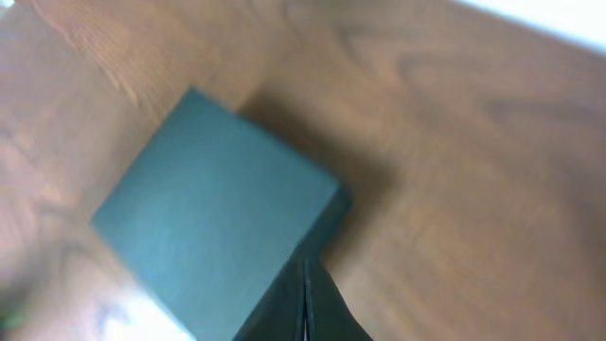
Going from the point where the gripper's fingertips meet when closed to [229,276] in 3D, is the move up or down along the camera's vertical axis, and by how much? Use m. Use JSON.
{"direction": "down", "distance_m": 0.055}

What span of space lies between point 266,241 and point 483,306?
0.652 feet

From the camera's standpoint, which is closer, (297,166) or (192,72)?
(297,166)

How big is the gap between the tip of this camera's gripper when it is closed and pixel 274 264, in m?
0.162

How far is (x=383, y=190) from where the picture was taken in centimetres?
32.1

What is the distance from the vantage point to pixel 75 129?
49.1 centimetres

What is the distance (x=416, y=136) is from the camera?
327mm

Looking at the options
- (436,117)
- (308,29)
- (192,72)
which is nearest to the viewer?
(436,117)

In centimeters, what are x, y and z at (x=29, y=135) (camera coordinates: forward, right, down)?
(52.1, -46.3, -5.7)

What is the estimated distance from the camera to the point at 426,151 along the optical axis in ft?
1.048

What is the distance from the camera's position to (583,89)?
29.3 cm

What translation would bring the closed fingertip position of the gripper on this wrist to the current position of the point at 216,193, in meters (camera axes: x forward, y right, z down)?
(0.189, -0.077, -0.012)

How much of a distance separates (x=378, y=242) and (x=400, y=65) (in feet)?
0.665

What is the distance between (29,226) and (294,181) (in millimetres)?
455

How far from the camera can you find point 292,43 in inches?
16.20

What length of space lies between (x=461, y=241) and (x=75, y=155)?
543 mm

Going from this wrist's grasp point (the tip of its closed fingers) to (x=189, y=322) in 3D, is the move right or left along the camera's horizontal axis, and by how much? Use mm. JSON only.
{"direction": "left", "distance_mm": 93}

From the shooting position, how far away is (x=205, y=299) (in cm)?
25.9

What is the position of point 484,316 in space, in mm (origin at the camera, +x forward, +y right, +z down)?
(265, 160, 129)

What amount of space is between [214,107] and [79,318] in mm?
328

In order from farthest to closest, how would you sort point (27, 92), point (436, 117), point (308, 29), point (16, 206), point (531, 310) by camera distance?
point (27, 92)
point (16, 206)
point (308, 29)
point (436, 117)
point (531, 310)

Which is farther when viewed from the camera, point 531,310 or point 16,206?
point 16,206

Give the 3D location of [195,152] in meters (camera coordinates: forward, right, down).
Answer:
(0.304, -0.104, -0.017)

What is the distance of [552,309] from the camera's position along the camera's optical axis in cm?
25.3

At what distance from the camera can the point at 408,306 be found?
0.285m

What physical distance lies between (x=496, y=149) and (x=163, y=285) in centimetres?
34.1

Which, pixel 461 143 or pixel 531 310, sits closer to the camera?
pixel 531 310
